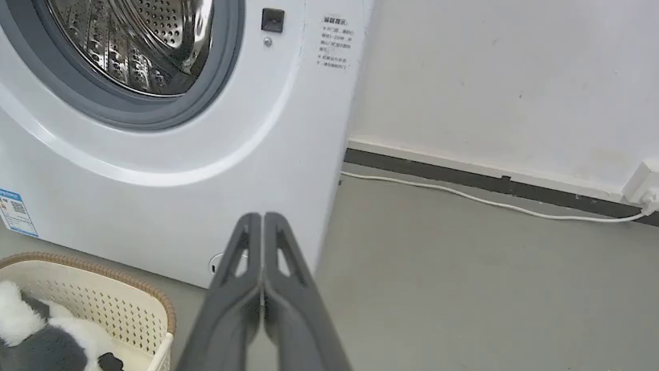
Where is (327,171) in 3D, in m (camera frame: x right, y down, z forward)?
(-0.004, -0.017, 0.472)

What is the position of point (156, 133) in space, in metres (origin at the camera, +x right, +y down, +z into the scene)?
(-0.231, -0.071, 0.504)

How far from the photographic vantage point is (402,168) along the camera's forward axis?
3.546 feet

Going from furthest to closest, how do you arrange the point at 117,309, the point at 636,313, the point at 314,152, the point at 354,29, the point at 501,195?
the point at 501,195
the point at 636,313
the point at 117,309
the point at 314,152
the point at 354,29

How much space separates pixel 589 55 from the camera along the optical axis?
0.89 meters

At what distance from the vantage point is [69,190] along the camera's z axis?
22.41 inches

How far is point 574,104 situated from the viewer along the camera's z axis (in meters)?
0.94

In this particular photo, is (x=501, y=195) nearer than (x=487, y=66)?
No

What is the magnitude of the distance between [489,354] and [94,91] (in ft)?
2.46

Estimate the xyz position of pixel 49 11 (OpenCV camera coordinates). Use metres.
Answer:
(-0.391, -0.249, 0.500)

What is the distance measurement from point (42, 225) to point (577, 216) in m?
1.17

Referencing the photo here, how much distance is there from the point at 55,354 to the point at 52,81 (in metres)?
0.36

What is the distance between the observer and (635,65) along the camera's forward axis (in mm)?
886

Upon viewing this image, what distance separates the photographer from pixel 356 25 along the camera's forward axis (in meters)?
0.38

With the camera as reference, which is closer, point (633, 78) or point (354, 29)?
point (354, 29)

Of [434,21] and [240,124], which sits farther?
[434,21]

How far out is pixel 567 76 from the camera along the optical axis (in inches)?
35.96

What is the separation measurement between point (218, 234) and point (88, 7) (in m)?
0.42

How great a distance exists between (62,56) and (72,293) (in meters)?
0.35

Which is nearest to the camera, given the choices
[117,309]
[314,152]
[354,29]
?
[354,29]

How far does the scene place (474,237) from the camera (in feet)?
3.09

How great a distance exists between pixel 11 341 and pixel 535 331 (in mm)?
830

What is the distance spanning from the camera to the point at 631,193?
3.341 feet
